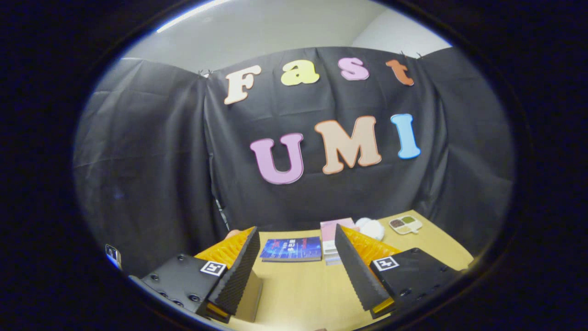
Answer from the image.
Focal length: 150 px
camera depth of point [296, 58] = 80.5cm.
point [257, 162] range from camera = 91.8cm.
point [253, 89] depth estimate = 86.3cm.
point [288, 156] camera depth = 88.6cm.
point [334, 200] → point [288, 156] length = 40.8cm.
camera-to-point [238, 154] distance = 92.3cm.
distance camera to point [334, 200] = 87.0cm.
point [341, 123] distance from viewpoint = 81.3cm.
